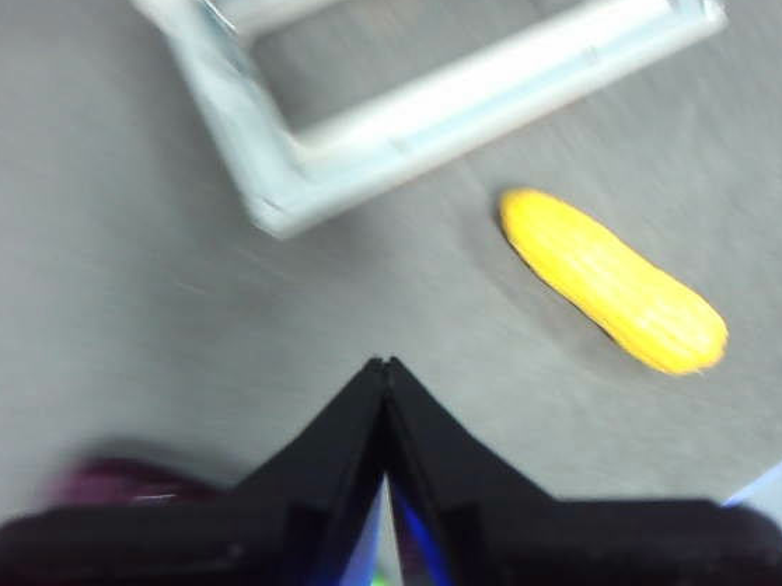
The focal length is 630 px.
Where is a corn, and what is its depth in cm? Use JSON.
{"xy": [611, 281], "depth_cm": 32.7}
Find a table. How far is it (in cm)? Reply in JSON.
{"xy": [77, 278], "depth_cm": 36.0}
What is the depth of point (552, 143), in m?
0.39
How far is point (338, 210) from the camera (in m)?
0.38
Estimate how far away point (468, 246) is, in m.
0.37
